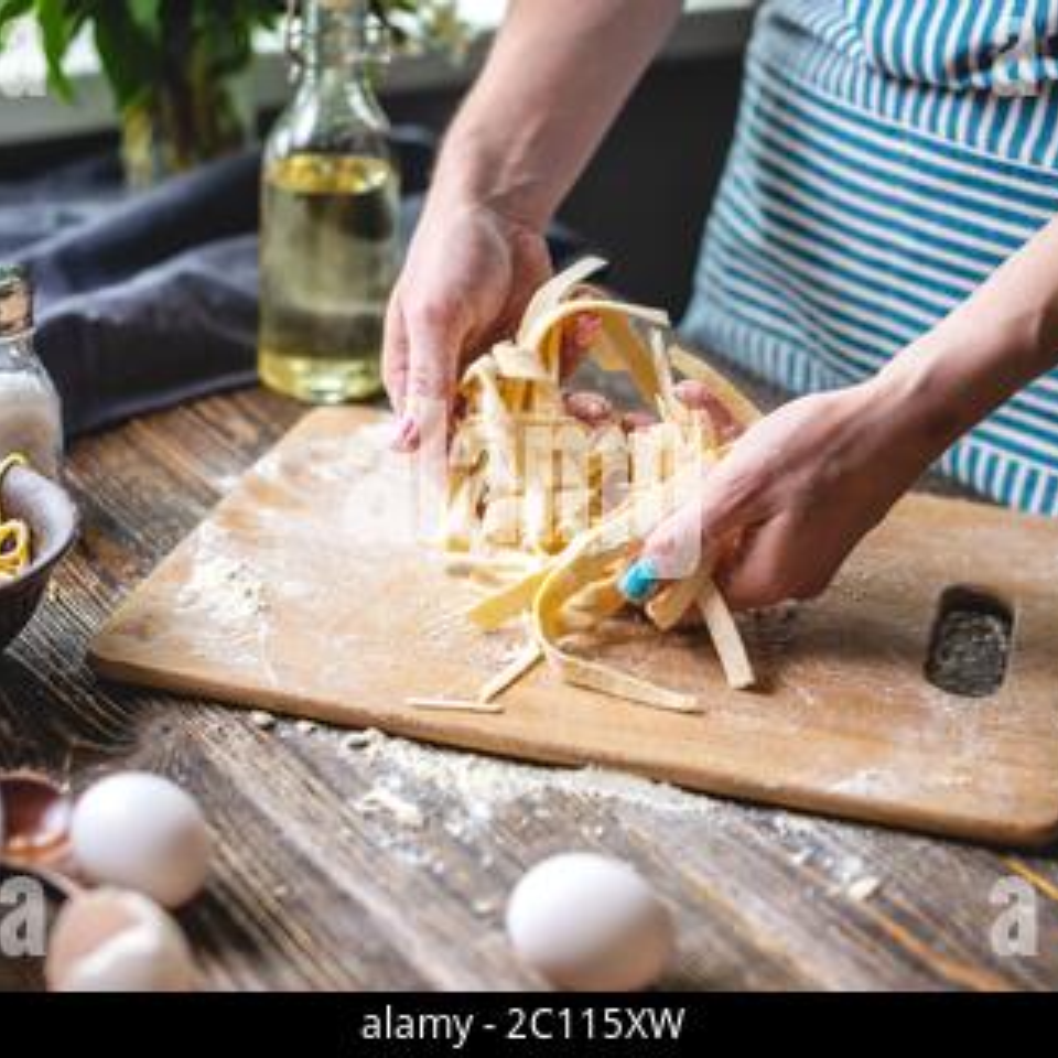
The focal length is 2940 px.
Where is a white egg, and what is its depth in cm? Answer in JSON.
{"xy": [590, 924], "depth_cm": 104.1}
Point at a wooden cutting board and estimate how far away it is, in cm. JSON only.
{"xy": [785, 735], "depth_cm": 118.7}
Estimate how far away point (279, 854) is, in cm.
112.2
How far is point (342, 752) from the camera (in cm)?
118.6
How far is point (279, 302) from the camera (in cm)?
147.5
